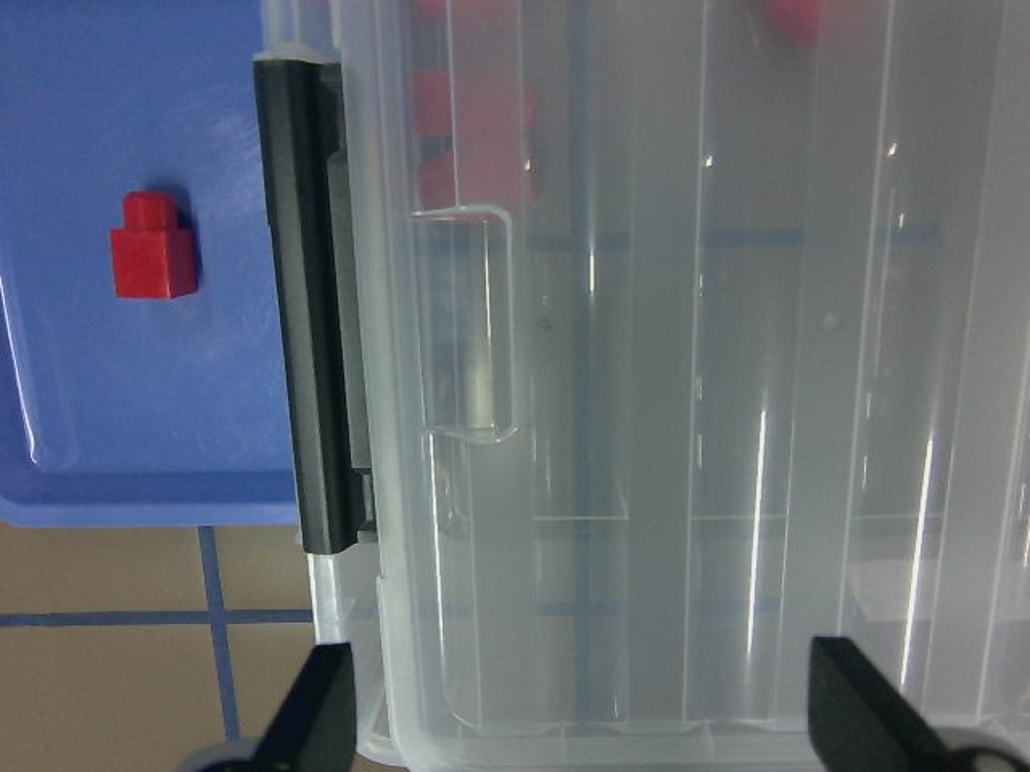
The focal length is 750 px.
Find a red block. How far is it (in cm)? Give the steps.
Pixel: (152, 250)
Endpoints: (148, 192), (156, 298)
Apparent span = sqrt((156 - 148)^2 + (298 - 192)^2) = 106 px
Actual span: about 5.7 cm
Depth = focal length * actual span / apparent span = 750 * 5.7 / 106 = 40.3 cm
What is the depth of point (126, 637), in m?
0.489
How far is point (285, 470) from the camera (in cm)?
45.7
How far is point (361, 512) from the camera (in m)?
0.282
